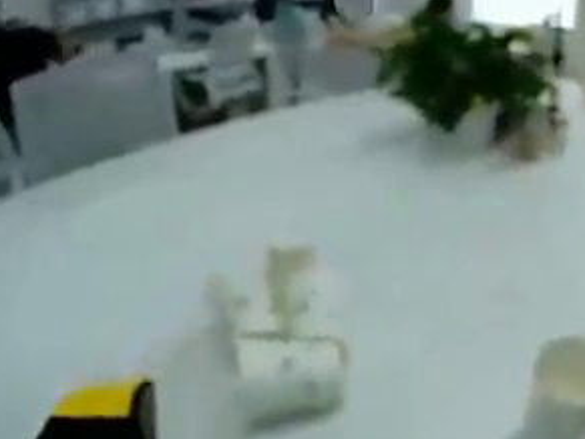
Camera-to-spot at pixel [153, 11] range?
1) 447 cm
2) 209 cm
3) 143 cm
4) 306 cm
1
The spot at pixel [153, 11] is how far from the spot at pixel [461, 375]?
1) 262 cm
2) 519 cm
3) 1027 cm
2
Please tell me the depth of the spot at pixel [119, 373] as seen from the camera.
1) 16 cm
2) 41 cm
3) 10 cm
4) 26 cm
2
